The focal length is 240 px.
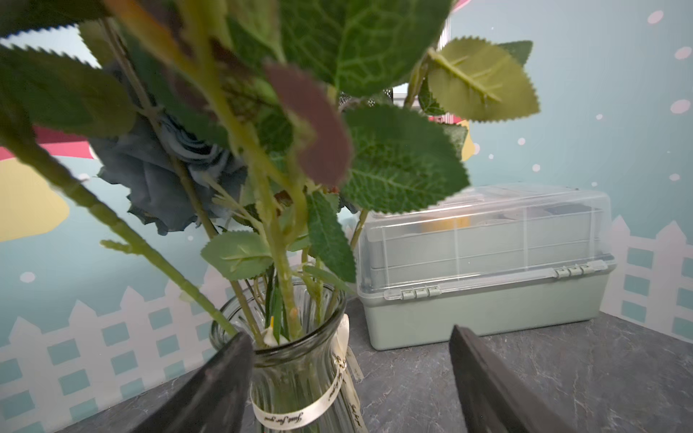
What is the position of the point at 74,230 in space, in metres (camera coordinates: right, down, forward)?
(-0.424, 0.029, 0.372)

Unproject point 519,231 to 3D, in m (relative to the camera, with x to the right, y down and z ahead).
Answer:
(0.262, 0.030, 0.373)

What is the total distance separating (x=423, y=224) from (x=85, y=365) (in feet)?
1.89

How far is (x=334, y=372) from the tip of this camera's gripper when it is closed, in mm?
105

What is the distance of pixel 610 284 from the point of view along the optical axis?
0.47m

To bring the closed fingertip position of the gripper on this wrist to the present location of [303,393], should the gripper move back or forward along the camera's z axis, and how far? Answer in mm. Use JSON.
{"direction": "forward", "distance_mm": 64}

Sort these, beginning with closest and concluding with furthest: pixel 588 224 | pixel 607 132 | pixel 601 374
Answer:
1. pixel 601 374
2. pixel 588 224
3. pixel 607 132

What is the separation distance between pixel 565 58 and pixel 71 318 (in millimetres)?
952

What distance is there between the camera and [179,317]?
0.45 metres

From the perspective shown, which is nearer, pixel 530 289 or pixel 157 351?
pixel 530 289

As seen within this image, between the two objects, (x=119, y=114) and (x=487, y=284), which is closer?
(x=119, y=114)

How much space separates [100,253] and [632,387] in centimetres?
78.0

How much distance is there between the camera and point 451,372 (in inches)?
2.95

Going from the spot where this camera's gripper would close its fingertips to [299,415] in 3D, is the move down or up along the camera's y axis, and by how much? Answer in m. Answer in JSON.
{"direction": "down", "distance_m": 0.078}

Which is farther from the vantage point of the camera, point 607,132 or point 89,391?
point 607,132

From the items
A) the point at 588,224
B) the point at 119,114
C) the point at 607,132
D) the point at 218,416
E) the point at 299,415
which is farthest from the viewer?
the point at 607,132

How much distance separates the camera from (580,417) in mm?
284

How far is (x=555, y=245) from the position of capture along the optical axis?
37.8cm

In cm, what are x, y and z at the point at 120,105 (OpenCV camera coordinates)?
(-9.6, -4.1, 10.1)

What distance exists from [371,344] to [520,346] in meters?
0.24

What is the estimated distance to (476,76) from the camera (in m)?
0.10

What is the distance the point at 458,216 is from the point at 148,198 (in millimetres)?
363

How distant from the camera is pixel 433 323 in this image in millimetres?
382

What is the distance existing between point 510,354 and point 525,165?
389mm

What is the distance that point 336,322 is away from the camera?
16.3 cm

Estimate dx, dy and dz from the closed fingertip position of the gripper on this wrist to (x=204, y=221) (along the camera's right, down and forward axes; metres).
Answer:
(-0.077, -0.045, 0.033)

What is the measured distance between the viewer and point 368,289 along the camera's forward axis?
0.38 meters
